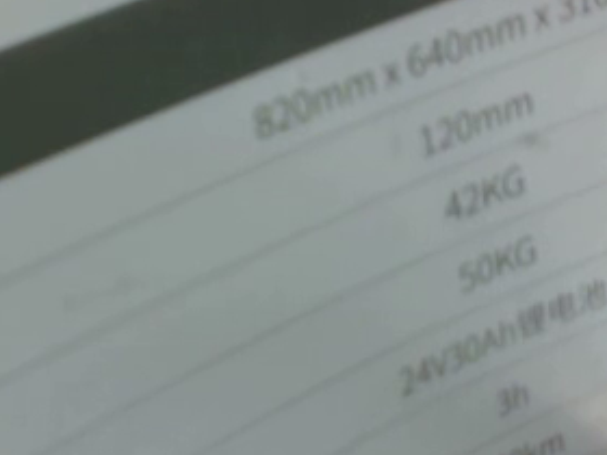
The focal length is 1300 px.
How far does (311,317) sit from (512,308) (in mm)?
20

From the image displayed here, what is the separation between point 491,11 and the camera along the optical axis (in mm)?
106

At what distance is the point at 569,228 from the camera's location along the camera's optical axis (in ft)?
0.373

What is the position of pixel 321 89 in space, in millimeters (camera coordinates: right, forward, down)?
(1, 98, -10)

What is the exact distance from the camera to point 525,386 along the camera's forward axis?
113 millimetres

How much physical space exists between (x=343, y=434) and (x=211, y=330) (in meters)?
0.015

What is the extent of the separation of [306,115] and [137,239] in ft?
0.053

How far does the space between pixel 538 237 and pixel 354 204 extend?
1.9 centimetres

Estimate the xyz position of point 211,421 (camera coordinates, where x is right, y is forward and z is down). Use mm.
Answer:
(-7, 96, 14)

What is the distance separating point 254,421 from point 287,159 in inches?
0.78

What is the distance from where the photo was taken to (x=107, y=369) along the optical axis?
0.299 feet

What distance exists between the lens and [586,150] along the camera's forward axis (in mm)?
114

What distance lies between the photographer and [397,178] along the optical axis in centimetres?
10.3

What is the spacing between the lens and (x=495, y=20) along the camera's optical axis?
10.7 cm

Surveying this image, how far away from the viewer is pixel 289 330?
9.9 centimetres

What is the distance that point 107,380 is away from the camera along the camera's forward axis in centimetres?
9.1

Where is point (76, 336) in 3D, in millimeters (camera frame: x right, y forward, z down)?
(-16, 90, 8)
